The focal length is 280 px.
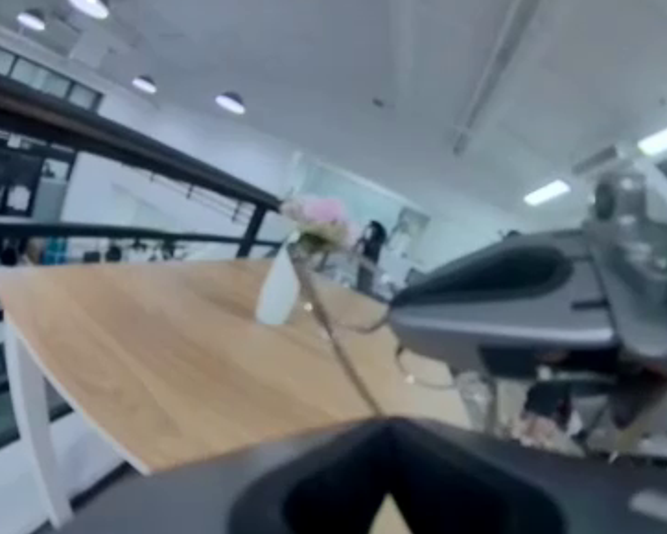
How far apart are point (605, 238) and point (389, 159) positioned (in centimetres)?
530.7

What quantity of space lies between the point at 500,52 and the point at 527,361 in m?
3.512

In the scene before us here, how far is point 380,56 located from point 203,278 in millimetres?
3976

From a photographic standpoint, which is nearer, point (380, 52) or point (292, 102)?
point (380, 52)

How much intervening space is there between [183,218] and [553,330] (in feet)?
20.374

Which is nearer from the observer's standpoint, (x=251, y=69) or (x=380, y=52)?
(x=380, y=52)

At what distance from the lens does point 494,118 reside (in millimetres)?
3195

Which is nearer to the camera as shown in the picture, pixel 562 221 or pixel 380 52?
pixel 380 52

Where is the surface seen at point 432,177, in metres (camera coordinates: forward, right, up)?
(4.852, 1.810, 1.709)

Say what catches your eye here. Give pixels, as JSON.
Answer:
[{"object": "glasses", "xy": [339, 343]}]

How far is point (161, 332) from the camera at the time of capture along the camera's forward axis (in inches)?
15.09

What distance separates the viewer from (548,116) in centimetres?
263.4

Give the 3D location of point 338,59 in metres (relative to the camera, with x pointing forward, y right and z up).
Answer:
(3.647, -0.030, 3.105)

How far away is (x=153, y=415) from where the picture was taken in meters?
0.243

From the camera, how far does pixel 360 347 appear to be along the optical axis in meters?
0.654

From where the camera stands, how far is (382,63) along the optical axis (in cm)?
336.6

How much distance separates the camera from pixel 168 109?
17.316 feet

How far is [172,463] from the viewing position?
0.202 meters
